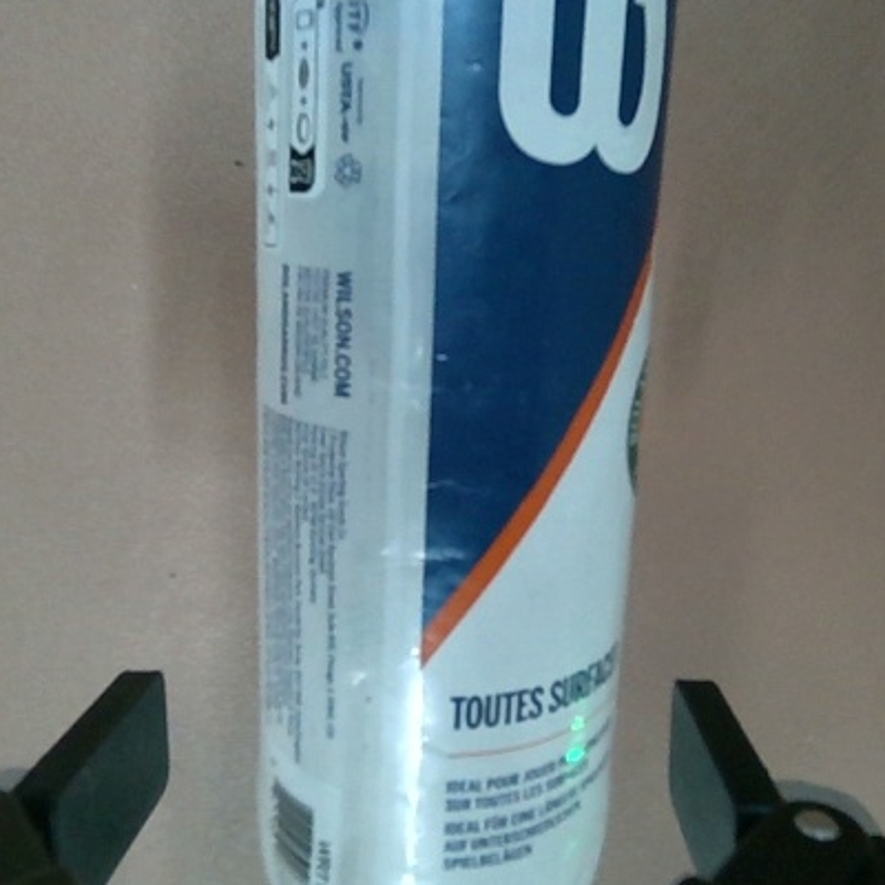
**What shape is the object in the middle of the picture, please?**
It is a long cylinder.

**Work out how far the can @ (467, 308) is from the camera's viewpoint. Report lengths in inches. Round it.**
5

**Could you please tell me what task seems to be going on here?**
Approaching an object to grasp it

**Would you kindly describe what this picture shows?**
A shiny white and dark blue cylindrical package with an orange stripe and printed text is on a plain brownish surface, with two dark gripper fingers at the lower edges of the view.

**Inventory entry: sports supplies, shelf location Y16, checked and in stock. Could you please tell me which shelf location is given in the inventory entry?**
Y16

